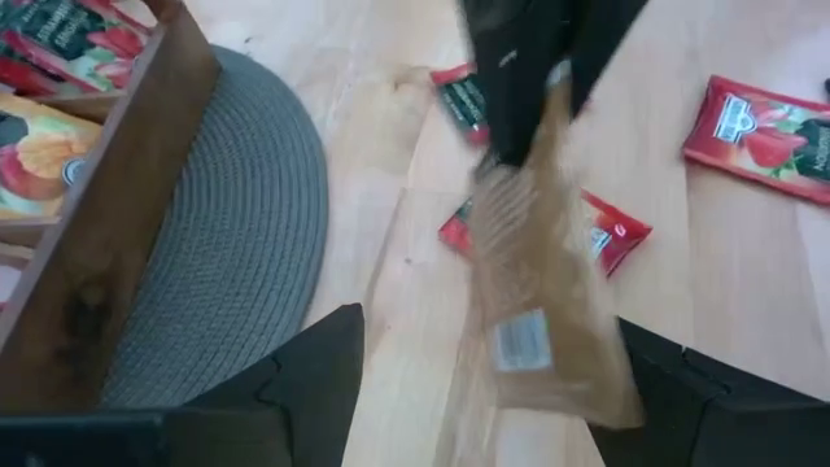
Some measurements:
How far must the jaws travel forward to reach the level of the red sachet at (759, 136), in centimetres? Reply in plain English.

Counting only the direction the gripper points, the red sachet at (759, 136) is ahead of the jaw tips by 11.8 cm.

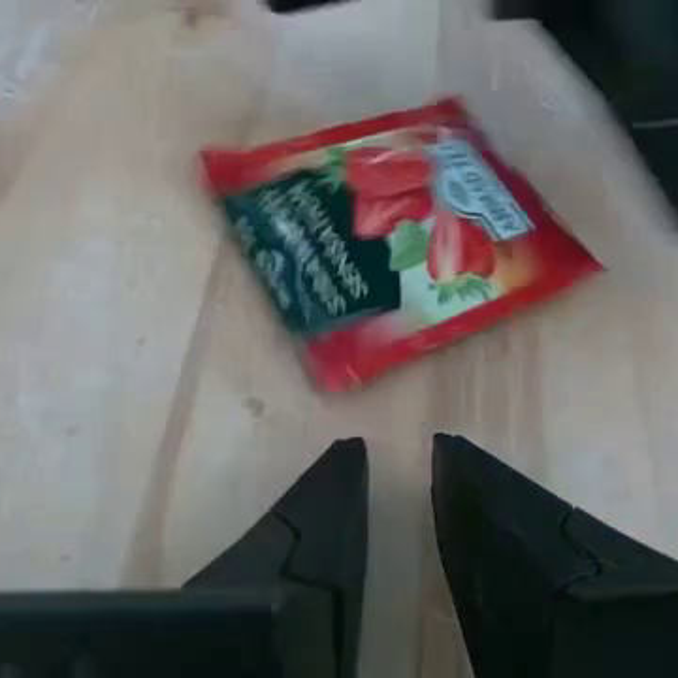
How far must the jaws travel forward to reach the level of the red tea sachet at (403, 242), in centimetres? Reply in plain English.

Counting only the direction the gripper points, the red tea sachet at (403, 242) is ahead of the jaw tips by 3.1 cm.

